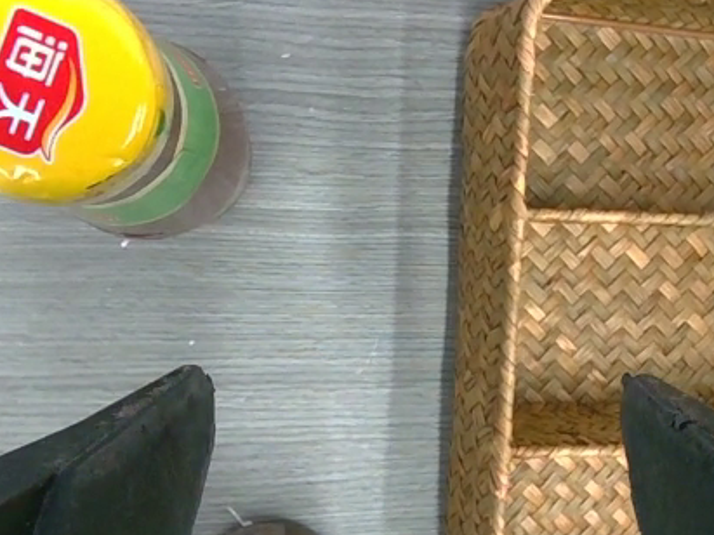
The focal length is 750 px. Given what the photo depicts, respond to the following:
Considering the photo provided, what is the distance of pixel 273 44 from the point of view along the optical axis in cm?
29.5

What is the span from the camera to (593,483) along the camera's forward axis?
1.071 feet

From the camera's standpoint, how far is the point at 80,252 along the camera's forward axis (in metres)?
0.29

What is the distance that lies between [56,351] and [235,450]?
7.8 cm

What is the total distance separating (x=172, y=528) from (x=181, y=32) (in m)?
0.21

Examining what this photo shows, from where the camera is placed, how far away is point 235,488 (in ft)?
1.01

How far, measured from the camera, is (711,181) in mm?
320

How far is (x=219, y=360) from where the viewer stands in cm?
30.4

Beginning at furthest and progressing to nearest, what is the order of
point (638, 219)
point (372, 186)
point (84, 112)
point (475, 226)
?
1. point (372, 186)
2. point (475, 226)
3. point (638, 219)
4. point (84, 112)

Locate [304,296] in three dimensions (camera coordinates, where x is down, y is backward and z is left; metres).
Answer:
(0.012, -0.306, 0.020)

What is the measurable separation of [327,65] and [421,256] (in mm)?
84

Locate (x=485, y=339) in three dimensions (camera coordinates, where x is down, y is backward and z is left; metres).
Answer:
(0.026, -0.270, -0.047)

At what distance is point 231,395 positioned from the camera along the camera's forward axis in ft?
1.00

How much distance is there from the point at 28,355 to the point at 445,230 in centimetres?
16.9

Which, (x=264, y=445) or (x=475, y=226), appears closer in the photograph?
(x=475, y=226)

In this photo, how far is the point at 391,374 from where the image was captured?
313 mm

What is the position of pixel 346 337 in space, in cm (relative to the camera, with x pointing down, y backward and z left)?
(2.9, -30.9, 0.4)

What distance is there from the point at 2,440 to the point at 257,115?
0.16 m

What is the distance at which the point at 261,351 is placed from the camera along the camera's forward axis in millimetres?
305

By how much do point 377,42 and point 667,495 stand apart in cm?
22.7

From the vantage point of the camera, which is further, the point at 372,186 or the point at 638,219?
the point at 372,186

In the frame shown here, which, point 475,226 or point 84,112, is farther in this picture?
point 475,226

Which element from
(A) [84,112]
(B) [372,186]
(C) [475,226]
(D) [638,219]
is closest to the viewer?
(A) [84,112]
